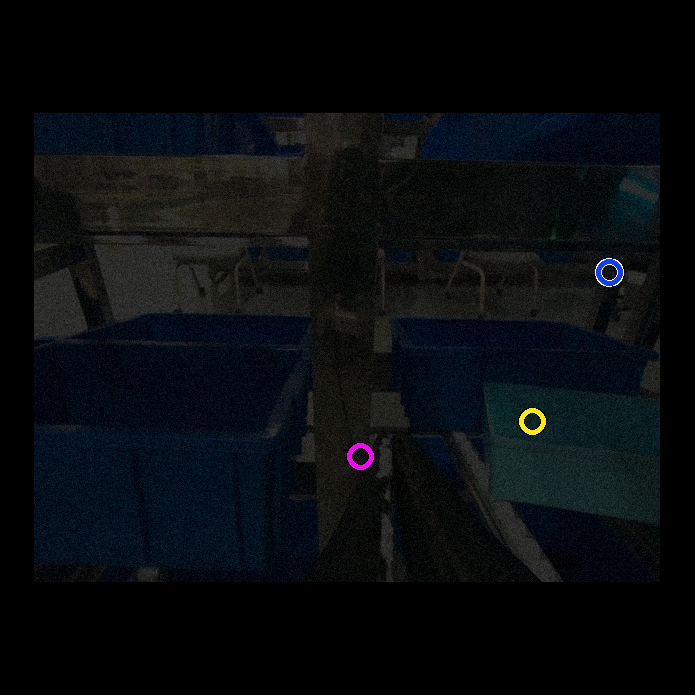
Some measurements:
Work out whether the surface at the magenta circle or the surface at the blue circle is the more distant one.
The surface at the blue circle
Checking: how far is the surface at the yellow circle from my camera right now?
Roughly 746 millimeters
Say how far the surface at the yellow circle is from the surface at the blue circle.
Roughly 499 millimeters
